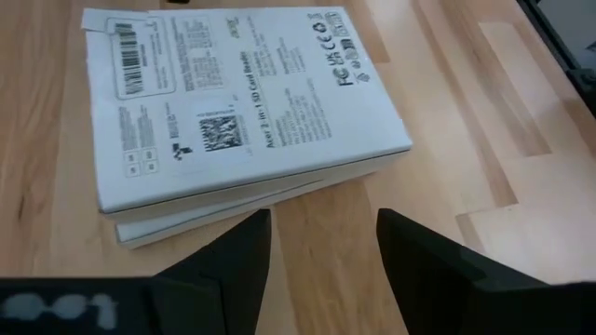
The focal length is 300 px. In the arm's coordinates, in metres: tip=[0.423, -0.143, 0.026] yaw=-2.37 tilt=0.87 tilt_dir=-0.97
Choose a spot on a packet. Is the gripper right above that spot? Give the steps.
Packet: pixel (241, 111)
Spot straight below the gripper: (310, 242)
Gap right in the image ≈ -0.034 m
Gap up in the image ≈ 0.038 m
Image right, in the arm's axes = (cos(yaw), sin(yaw)) = (cos(-2.37), sin(-2.37)) = (-0.717, -0.697)
Image up, in the arm's axes = (-sin(yaw), cos(yaw)) = (0.697, -0.717)
Move = gap right × image right + gap up × image up = -0.034 × (-0.717, -0.697) + 0.038 × (0.697, -0.717) = (0.051, -0.004) m
Target = tip + move = (0.423, -0.143) + (0.051, -0.004) = (0.474, -0.147) m
Length of the move = √(0.051² + (-0.004)²) = 0.051 m
Lined up (within 0.02 m)? 0.051 ≥ 0.02, so no
